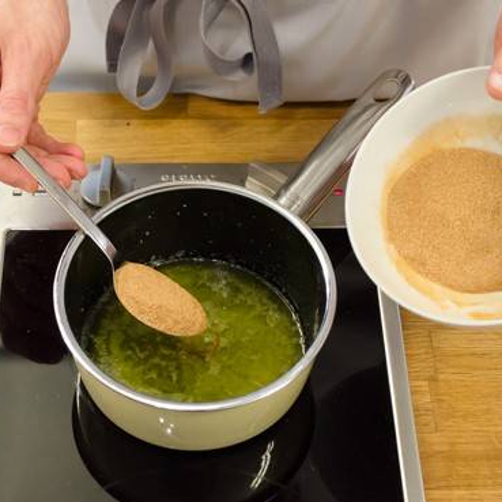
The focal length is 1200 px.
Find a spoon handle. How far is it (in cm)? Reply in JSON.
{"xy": [46, 182], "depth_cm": 67.7}
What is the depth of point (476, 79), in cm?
68.0
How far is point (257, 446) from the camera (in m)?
0.722
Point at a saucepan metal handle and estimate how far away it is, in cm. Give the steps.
Location: (342, 146)
Endpoints: (290, 210), (402, 71)
Apparent span = √((402 - 290)² + (210 - 71)²) = 179 px
True span ≈ 10.8 cm
Distance from the camera = focal length · true span / apparent span = 1200 · 10.8 / 179 = 72.4 cm
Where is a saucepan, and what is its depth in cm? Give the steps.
Location: (238, 245)
Endpoints: (102, 411), (396, 71)
Apparent span = √((396 - 102)² + (411 - 71)²) = 449 px
True span ≈ 26.9 cm
Distance from the camera = focal length · true span / apparent span = 1200 · 26.9 / 449 = 71.9 cm
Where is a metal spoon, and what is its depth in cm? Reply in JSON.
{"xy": [128, 276], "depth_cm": 69.8}
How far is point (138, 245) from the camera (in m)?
0.745
